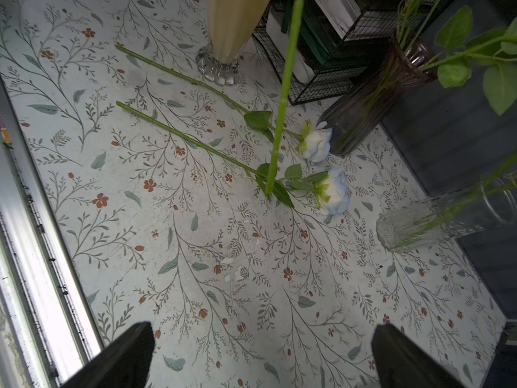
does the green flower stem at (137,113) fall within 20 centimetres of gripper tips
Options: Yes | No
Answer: No
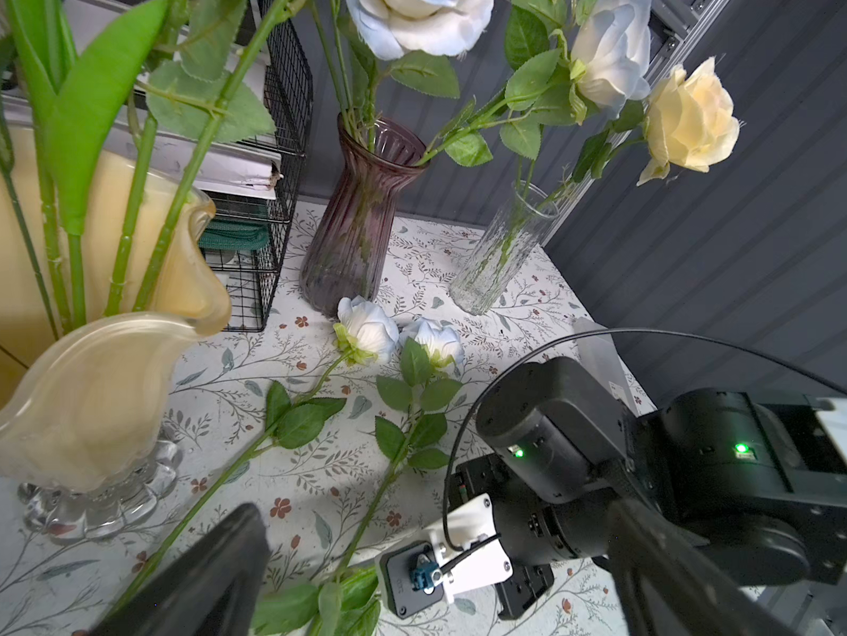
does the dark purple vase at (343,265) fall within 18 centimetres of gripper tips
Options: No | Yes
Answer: No
